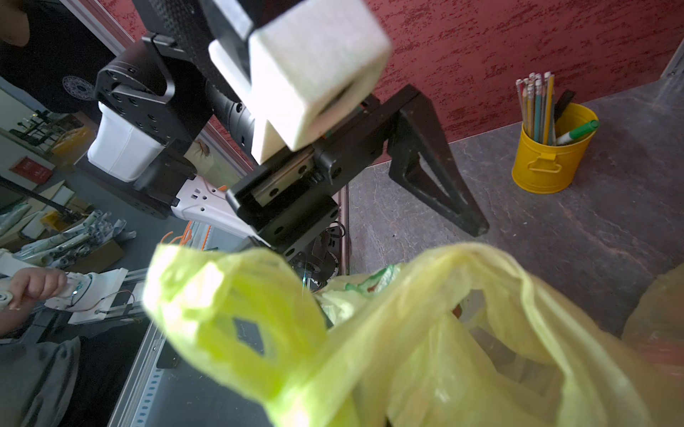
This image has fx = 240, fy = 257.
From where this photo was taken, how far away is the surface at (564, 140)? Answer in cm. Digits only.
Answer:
38.9
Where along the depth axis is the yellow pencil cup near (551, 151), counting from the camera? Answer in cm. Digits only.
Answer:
36.8
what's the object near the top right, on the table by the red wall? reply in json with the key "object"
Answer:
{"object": "yellow bucket-shaped cup holding pencils and a green marker"}
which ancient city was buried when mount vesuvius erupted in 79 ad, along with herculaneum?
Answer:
pompeii was buried in that eruption.
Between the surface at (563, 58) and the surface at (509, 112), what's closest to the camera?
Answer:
surface at (563, 58)
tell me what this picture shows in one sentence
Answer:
a robot arm with a black gripper reaches over a grey table with yellowish plastic bags and a cup of pencils by a red wall, with people partly visible at the left.
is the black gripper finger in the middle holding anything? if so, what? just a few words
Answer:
nothing clearly in its grip
